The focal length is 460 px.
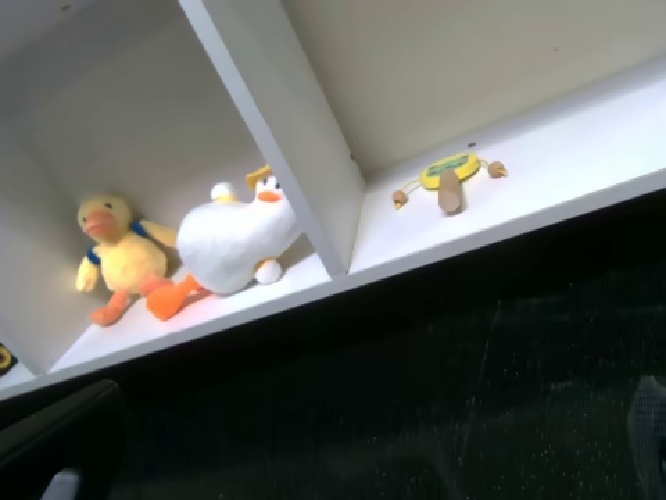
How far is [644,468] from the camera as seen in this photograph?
0.085 meters

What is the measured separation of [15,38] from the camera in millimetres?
417

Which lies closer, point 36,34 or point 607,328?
point 607,328

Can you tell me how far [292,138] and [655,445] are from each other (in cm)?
27.4

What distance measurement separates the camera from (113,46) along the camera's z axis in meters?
0.439

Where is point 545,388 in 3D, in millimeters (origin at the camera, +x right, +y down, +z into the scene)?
(131, 85, 275)

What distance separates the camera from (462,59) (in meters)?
0.428

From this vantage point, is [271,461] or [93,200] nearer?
[271,461]

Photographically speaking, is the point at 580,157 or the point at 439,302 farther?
the point at 439,302

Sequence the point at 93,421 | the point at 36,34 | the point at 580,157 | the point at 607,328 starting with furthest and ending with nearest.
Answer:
the point at 36,34
the point at 580,157
the point at 607,328
the point at 93,421

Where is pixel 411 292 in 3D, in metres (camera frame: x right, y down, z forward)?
(0.074, 0.040, 0.425)

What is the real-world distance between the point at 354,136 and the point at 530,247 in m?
0.206

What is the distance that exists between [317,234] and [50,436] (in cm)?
24.4

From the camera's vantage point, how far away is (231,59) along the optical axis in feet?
0.870

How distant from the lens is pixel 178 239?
0.377 metres

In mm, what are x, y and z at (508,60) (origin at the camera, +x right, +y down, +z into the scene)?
(165, -178, 424)

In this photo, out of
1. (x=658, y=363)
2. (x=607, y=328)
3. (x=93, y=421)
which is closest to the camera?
(x=93, y=421)

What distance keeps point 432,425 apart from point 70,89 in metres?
0.462

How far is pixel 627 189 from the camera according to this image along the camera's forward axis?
10.57 inches

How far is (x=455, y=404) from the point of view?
0.295 metres

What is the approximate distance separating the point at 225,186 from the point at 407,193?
0.158 meters

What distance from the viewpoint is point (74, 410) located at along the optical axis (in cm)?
8.0

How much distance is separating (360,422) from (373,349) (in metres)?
0.073
